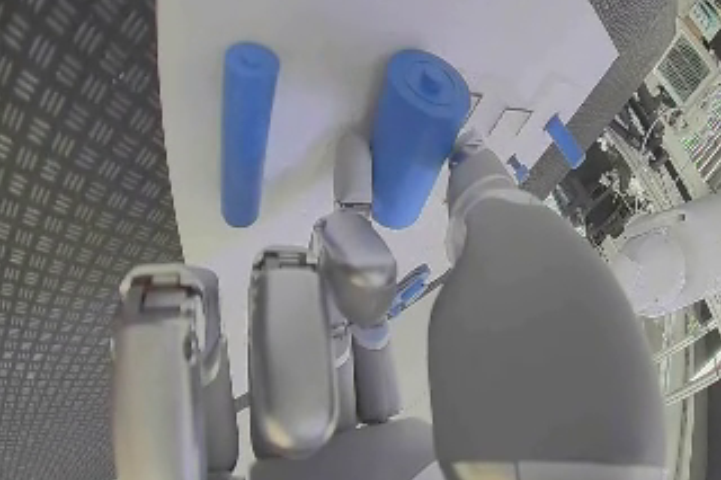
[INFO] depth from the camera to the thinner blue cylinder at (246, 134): 7.6 cm
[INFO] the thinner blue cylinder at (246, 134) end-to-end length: 5.2 cm
